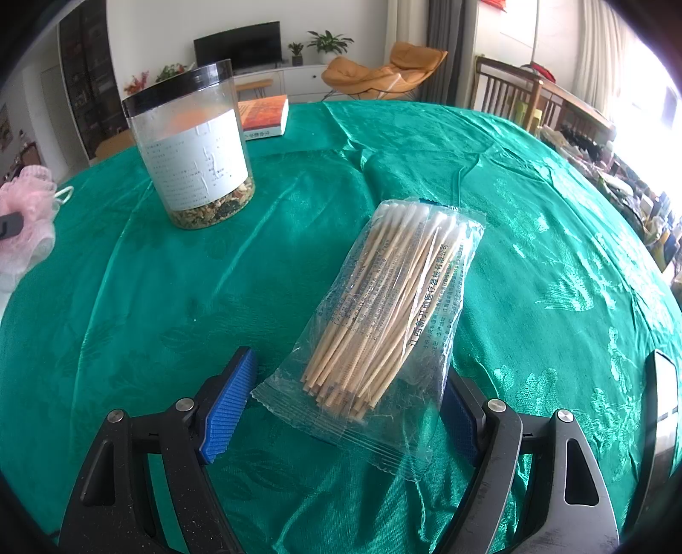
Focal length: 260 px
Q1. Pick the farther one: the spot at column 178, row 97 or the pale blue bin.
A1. Not in frame

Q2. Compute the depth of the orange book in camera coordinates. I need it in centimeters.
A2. 28.7

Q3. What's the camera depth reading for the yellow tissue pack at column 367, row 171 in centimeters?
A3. Not visible

